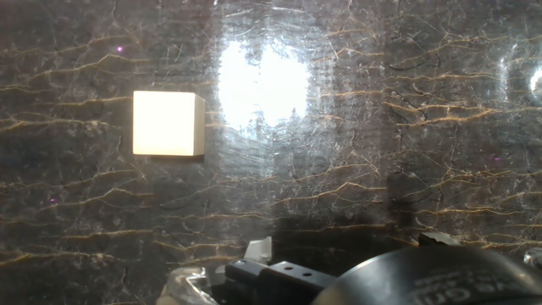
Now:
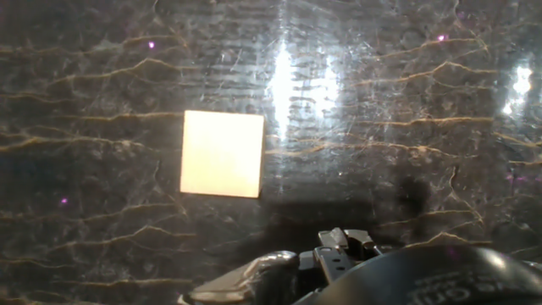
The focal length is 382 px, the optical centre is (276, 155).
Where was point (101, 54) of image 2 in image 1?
[71, 52]
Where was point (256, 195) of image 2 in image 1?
[192, 154]
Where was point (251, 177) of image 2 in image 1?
[187, 140]
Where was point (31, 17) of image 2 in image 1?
[15, 26]
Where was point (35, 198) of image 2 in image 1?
[23, 170]
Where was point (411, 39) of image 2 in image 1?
[315, 31]
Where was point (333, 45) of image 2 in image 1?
[255, 38]
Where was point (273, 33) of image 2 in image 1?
[207, 30]
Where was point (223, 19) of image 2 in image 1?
[167, 20]
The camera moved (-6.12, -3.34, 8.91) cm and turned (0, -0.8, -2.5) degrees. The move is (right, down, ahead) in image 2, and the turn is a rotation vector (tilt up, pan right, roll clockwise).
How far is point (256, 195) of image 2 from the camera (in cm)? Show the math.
Match in image 1: (192, 154)
Lens distortion: small
With the camera's turn undone = (192, 154) rotated by (0, 0.8, 2.5) degrees = (198, 150)
Shift in x = 198 − 256 = -58 px
Pixels from centre = 198 − 276 = -78 px
Depth = (focal length × move right − pixels from centre × move ahead) ÷ shift = (382 × (-6.12) − (-78) × 8.91) ÷ (-58) = (-2337.84 − (-694.98)) ÷ (-58) = -1642.86 ÷ (-58) = 28.3 cm
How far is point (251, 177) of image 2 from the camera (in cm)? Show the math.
Match in image 1: (187, 140)
Lens distortion: small
With the camera's turn undone = (187, 140) rotated by (0, 0.8, 2.5) degrees = (193, 136)
Shift in x = 193 − 251 = -58 px
Pixels from centre = 193 − 276 = -83 px
Depth = (focal length × move right − pixels from centre × move ahead) ÷ shift = (382 × (-6.12) − (-83) × 8.91) ÷ (-58) = (-2337.84 − (-739.53)) ÷ (-58) = -1598.31 ÷ (-58) = 27.6 cm
